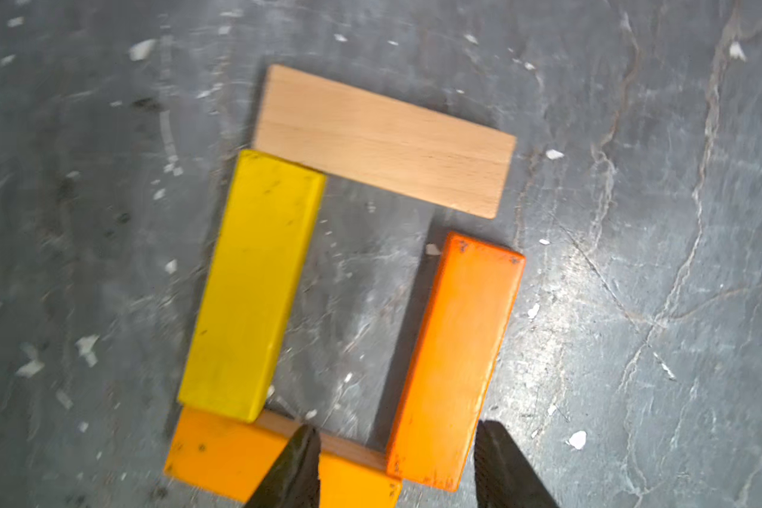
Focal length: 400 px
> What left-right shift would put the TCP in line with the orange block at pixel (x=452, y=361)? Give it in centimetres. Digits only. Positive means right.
+2.0
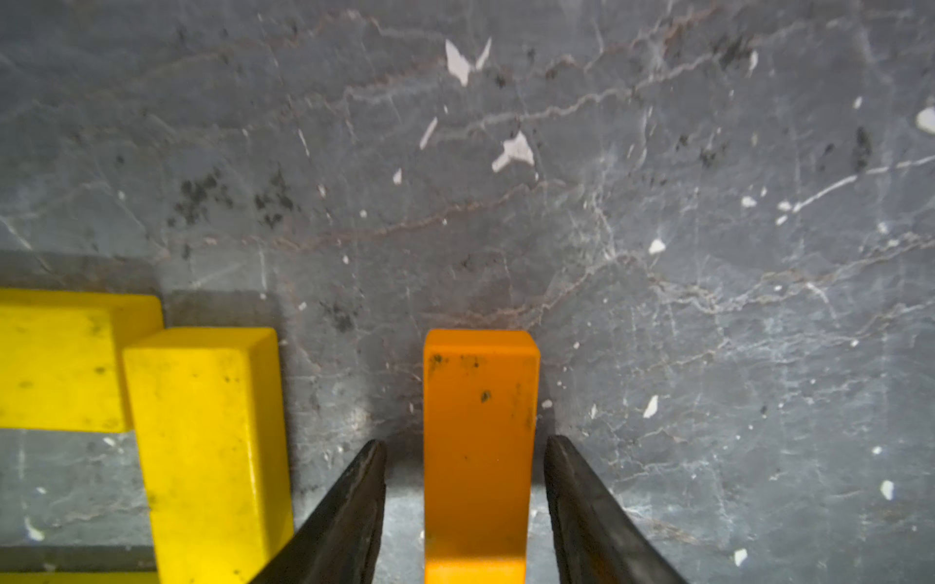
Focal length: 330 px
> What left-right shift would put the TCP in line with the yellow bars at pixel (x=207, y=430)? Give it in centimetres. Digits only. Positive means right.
-6.3
